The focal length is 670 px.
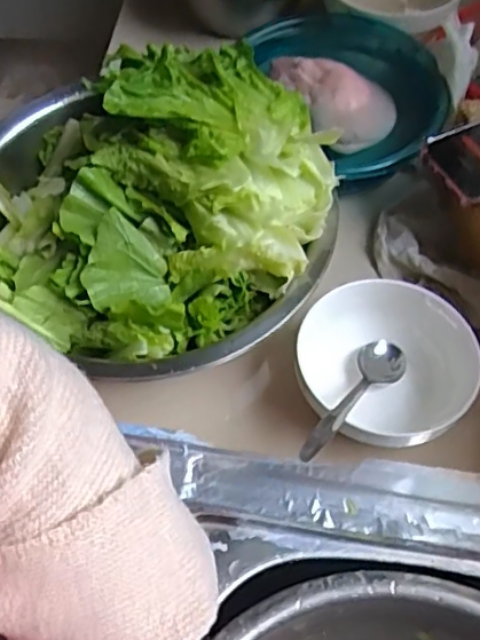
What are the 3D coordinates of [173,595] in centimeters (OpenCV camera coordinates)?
(-2.9, 11.6, 28.2)

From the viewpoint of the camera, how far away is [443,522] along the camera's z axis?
51.2 centimetres

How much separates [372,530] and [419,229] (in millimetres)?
285

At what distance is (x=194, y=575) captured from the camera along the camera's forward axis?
0.29m

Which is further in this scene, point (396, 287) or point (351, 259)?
point (351, 259)

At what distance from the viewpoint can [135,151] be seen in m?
0.50

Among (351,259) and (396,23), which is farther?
(396,23)

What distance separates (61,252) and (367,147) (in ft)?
1.06

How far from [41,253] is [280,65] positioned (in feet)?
1.14

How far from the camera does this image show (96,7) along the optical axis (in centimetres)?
156.3

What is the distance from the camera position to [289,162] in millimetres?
507

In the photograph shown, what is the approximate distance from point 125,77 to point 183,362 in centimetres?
22.3

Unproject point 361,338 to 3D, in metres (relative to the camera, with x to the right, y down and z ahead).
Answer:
(0.098, 0.015, 0.564)

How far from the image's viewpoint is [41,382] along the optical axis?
0.25m

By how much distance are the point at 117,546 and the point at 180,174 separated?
0.30m

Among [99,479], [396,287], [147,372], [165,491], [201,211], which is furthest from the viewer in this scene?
[396,287]

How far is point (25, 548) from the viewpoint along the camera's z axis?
0.25 m

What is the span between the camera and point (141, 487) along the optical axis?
28.8 cm

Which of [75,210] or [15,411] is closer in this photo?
[15,411]

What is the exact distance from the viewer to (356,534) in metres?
0.50

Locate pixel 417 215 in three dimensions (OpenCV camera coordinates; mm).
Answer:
(165, -99, 647)

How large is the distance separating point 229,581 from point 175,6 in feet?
2.12

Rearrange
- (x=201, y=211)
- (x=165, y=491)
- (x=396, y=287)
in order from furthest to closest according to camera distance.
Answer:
(x=396, y=287) > (x=201, y=211) > (x=165, y=491)
